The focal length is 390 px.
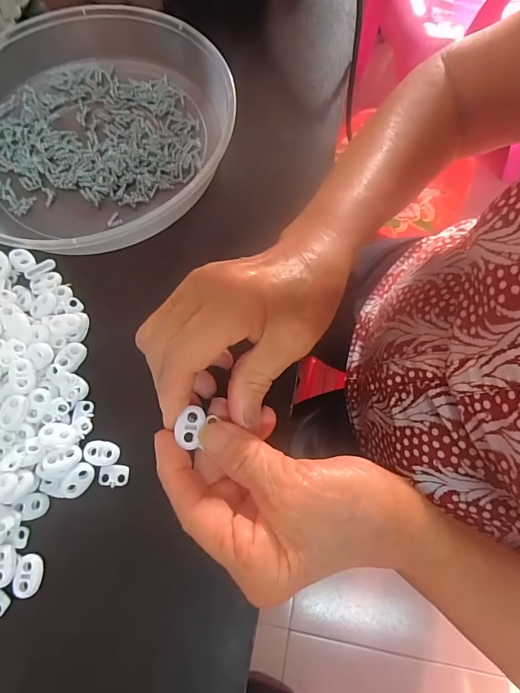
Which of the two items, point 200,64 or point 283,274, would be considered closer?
point 283,274

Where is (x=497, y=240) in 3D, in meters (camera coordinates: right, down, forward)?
(0.144, -0.064, 0.238)

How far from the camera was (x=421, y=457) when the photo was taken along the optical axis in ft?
0.996

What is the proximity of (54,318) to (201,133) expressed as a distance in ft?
0.644

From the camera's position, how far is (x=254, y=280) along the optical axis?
180 mm

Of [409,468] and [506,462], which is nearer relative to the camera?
[506,462]

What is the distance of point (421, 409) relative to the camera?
12.00 inches

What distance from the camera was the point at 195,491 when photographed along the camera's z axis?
18.5cm

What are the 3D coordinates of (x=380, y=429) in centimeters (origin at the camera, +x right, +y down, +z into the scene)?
(10.8, 7.4, 35.2)

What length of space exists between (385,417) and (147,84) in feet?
1.186

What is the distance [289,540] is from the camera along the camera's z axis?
6.54 inches

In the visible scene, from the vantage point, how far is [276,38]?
1.220 ft

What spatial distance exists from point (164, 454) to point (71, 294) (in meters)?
0.162

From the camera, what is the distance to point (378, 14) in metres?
1.146

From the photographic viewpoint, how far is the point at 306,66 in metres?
0.362

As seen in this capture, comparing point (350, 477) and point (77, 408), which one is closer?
point (350, 477)

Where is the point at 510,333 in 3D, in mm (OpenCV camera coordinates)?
(144, -7, 225)

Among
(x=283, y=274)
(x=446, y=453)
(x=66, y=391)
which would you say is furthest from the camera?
(x=446, y=453)

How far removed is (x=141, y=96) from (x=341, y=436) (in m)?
0.399

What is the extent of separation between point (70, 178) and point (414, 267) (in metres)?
0.303

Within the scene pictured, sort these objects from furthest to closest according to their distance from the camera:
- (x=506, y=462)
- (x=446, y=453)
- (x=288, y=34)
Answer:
(x=288, y=34)
(x=446, y=453)
(x=506, y=462)

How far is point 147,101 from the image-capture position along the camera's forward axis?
0.348 m

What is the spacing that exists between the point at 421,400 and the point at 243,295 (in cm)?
19.6
